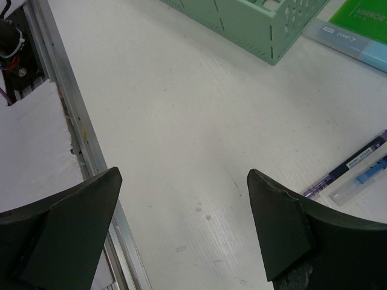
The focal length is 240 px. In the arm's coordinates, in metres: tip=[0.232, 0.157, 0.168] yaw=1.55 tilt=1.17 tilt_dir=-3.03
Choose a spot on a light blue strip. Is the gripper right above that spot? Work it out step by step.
Light blue strip: at (338, 37)
Where the gripper would land: (225, 193)
Offset right in the image ≈ 0.141 m
Offset up in the image ≈ 0.172 m
Image right, in the arm's axes = (cos(yaw), sin(yaw)) = (cos(1.55), sin(1.55)) = (0.021, 1.000)
Image up, in the arm's axes = (-sin(yaw), cos(yaw)) = (-1.000, 0.021)
Move = offset right × image right + offset up × image up = 0.141 × (0.021, 1.000) + 0.172 × (-1.000, 0.021) = (-0.169, 0.145) m
Goal = tip + move = (0.232, 0.157) + (-0.169, 0.145) = (0.063, 0.302) m
Length of the move = √((-0.169)² + 0.145²) = 0.223 m
Lined up (within 0.02 m)? 0.223 ≥ 0.02, so no
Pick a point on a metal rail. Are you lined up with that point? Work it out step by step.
Metal rail: at (79, 127)
Where the gripper would land: (225, 193)
Offset right in the image ≈ -0.245 m
Offset up in the image ≈ 0.114 m
Image right, in the arm's axes = (cos(yaw), sin(yaw)) = (cos(1.55), sin(1.55)) = (0.021, 1.000)
Image up, in the arm's axes = (-sin(yaw), cos(yaw)) = (-1.000, 0.021)
Move = offset right × image right + offset up × image up = -0.245 × (0.021, 1.000) + 0.114 × (-1.000, 0.021) = (-0.119, -0.243) m
Goal = tip + move = (0.232, 0.157) + (-0.119, -0.243) = (0.113, -0.086) m
Length of the move = √((-0.119)² + (-0.243)²) = 0.271 m
Lined up (within 0.02 m)? 0.271 ≥ 0.02, so no
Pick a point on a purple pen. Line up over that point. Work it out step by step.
Purple pen: at (347, 168)
Where the gripper would land: (225, 193)
Offset right in the image ≈ 0.133 m
Offset up in the image ≈ 0.022 m
Image right, in the arm's axes = (cos(yaw), sin(yaw)) = (cos(1.55), sin(1.55)) = (0.021, 1.000)
Image up, in the arm's axes = (-sin(yaw), cos(yaw)) = (-1.000, 0.021)
Move = offset right × image right + offset up × image up = 0.133 × (0.021, 1.000) + 0.022 × (-1.000, 0.021) = (-0.019, 0.133) m
Goal = tip + move = (0.232, 0.157) + (-0.019, 0.133) = (0.213, 0.290) m
Length of the move = √((-0.019)² + 0.133²) = 0.134 m
Lined up to begin with (within 0.02 m)? 0.134 ≥ 0.02, so no
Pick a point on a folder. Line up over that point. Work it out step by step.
Folder: at (363, 14)
Where the gripper would land: (225, 193)
Offset right in the image ≈ 0.170 m
Offset up in the image ≈ 0.199 m
Image right, in the arm's axes = (cos(yaw), sin(yaw)) = (cos(1.55), sin(1.55)) = (0.021, 1.000)
Image up, in the arm's axes = (-sin(yaw), cos(yaw)) = (-1.000, 0.021)
Move = offset right × image right + offset up × image up = 0.170 × (0.021, 1.000) + 0.199 × (-1.000, 0.021) = (-0.195, 0.174) m
Goal = tip + move = (0.232, 0.157) + (-0.195, 0.174) = (0.037, 0.331) m
Length of the move = √((-0.195)² + 0.174²) = 0.261 m
Lined up to begin with (within 0.02 m)? 0.261 ≥ 0.02, so no
